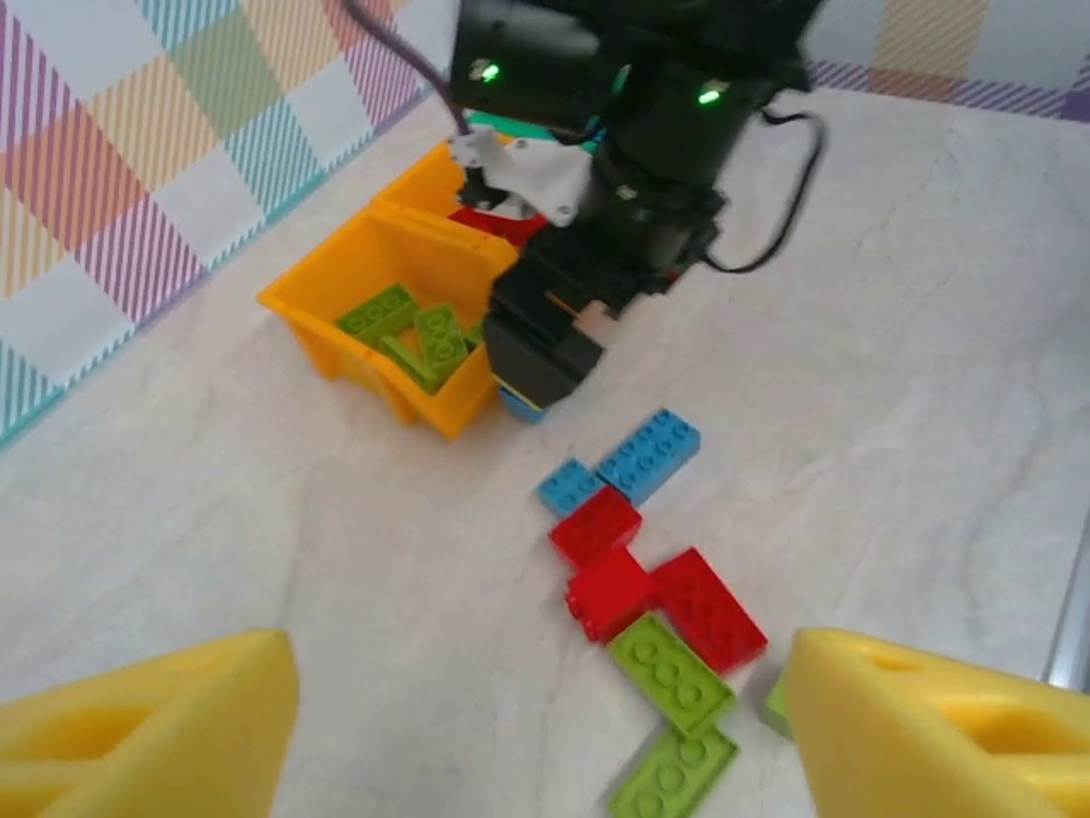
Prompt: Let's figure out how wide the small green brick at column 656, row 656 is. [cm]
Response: Close to 3.1cm.

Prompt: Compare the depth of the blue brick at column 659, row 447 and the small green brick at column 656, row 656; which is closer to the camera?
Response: Going with the small green brick.

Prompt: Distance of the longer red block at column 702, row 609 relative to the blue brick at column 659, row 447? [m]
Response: Close to 0.104m.

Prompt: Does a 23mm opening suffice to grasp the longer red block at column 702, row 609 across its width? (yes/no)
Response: No.

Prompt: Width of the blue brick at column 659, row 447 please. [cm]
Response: About 3.6cm.

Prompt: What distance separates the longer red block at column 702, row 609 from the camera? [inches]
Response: 13.8in, roughly.

